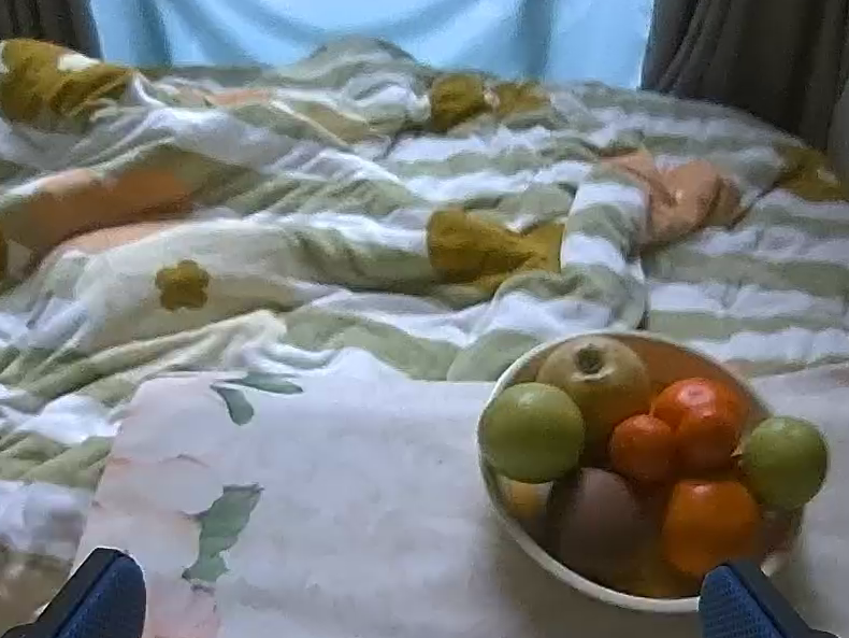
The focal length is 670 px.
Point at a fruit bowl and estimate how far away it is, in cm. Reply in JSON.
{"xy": [672, 363], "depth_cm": 42.9}
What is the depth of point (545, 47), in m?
1.435
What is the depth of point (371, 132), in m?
1.042
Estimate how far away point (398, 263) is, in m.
0.792
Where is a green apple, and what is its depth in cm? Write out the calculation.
Pixel: (528, 430)
Edge pixels: (478, 433), (585, 433)
Span in the image = 585 - 478 = 107 px
True span ≈ 5.5 cm
Distance = focal length * true span / span in the image = 670 * 5.5 / 107 = 34.4 cm
